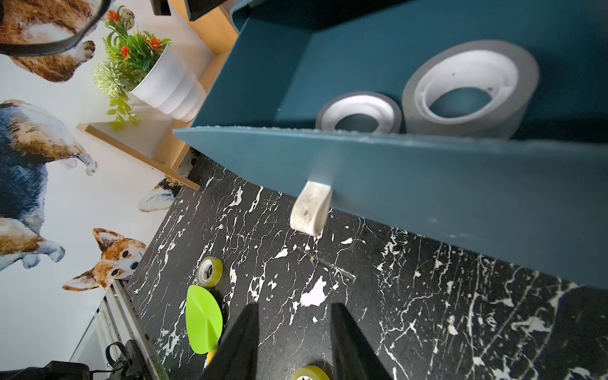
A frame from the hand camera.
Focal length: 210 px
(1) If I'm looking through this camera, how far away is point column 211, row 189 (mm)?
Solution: about 483 mm
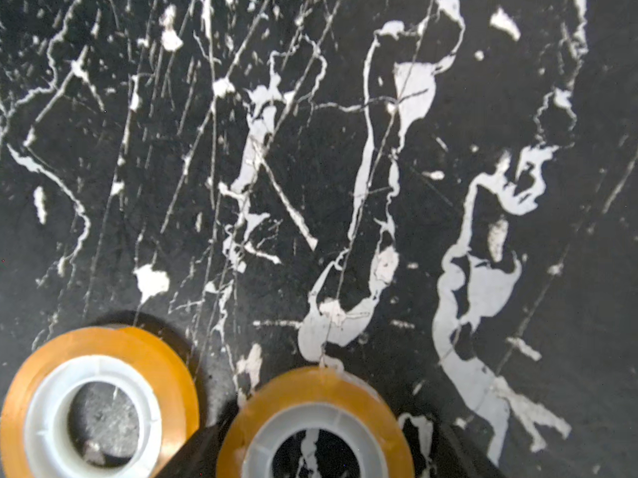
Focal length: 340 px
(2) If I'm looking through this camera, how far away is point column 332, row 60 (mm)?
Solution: about 109 mm
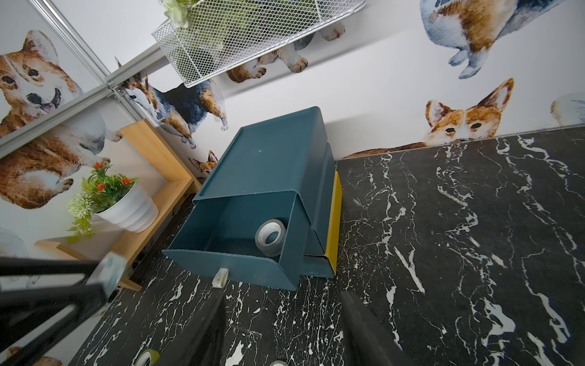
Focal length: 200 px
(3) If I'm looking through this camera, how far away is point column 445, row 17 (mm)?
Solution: about 379 mm
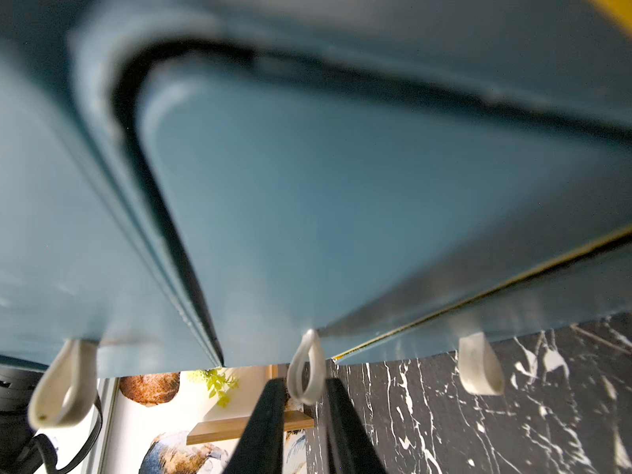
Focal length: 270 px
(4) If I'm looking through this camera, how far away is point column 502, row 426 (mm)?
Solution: about 148 mm
